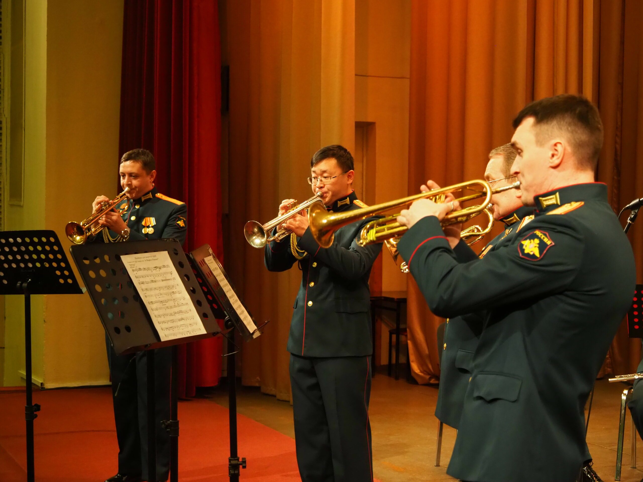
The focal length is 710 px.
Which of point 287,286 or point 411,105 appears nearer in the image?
point 287,286

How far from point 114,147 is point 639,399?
14.9ft

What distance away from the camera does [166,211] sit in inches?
152

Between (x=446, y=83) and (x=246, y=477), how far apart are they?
378cm

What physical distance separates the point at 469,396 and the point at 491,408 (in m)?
0.08

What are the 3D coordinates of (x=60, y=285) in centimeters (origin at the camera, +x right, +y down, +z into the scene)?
(-111, 19, 302)

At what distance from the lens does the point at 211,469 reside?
384 centimetres

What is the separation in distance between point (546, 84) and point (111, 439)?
13.0 ft

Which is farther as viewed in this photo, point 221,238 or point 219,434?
point 221,238

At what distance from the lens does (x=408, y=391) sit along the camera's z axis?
5.88 meters

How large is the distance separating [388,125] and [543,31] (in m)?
2.15

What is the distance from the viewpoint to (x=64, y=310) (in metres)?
5.89

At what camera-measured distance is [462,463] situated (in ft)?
5.39

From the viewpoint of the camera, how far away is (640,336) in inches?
142

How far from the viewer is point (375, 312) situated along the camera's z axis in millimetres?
6855

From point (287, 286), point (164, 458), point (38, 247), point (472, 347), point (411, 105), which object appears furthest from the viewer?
point (411, 105)

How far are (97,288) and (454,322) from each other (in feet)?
4.24

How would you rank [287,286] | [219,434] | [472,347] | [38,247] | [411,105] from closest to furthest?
[472,347] → [38,247] → [219,434] → [287,286] → [411,105]

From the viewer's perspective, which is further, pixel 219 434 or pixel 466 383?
pixel 219 434

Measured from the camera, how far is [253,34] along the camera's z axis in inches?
233

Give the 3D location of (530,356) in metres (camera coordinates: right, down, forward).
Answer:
(0.46, 0.26, 1.58)

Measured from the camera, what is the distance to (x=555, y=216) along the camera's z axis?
155 cm

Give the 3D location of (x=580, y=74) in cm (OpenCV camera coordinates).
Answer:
(206, -133, 565)
